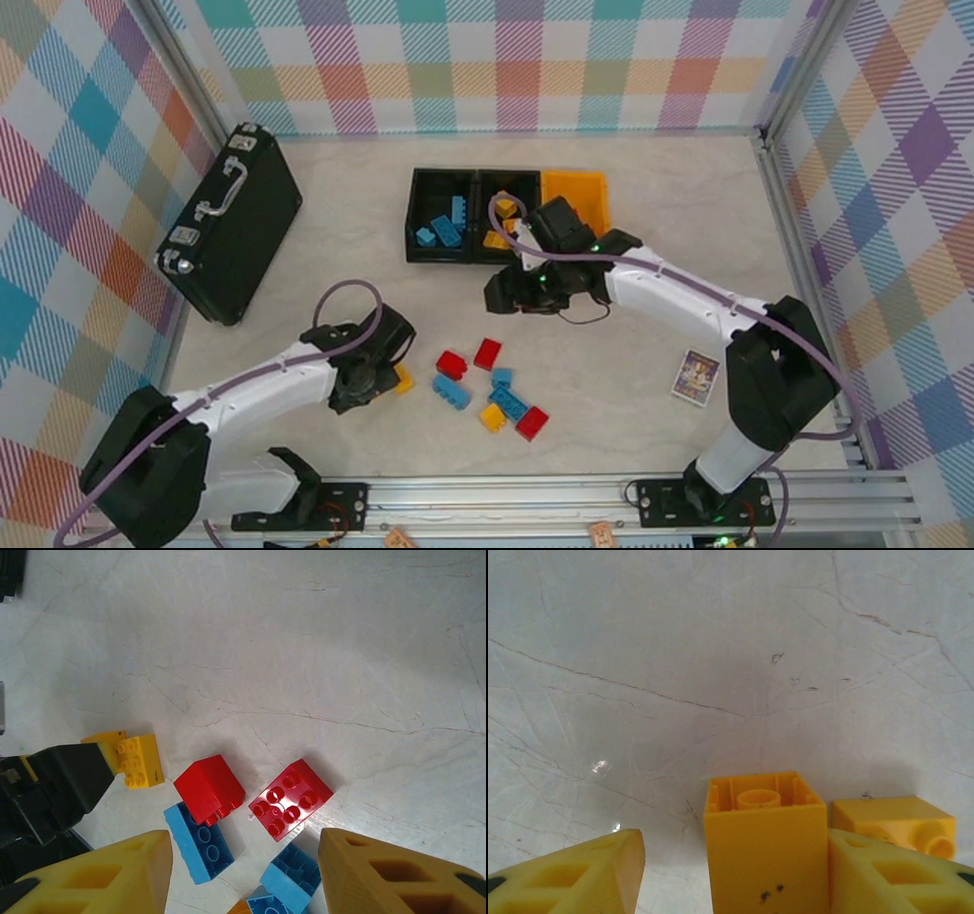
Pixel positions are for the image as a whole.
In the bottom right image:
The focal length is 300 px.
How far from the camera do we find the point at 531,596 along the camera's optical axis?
97 mm

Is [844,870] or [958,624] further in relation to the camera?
[958,624]

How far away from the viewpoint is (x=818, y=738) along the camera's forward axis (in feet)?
0.345

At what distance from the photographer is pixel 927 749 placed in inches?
4.19

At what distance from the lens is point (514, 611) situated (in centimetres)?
9.8

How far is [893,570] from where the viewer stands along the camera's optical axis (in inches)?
3.85

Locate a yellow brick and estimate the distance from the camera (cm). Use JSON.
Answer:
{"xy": [765, 841], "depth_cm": 7.6}

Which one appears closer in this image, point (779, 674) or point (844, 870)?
point (844, 870)

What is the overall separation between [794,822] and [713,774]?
39 millimetres

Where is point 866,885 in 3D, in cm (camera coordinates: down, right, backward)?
(3.1, 2.9, -6.1)

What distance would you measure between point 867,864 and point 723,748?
0.184ft

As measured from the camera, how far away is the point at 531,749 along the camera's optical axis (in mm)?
104

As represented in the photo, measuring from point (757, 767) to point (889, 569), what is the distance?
80 millimetres

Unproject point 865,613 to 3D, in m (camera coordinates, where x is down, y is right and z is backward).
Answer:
(-0.040, 0.047, -0.100)

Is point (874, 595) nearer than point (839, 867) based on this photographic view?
No

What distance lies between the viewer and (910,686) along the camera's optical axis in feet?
0.338

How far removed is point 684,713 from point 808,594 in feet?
0.189

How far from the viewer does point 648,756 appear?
0.105 metres
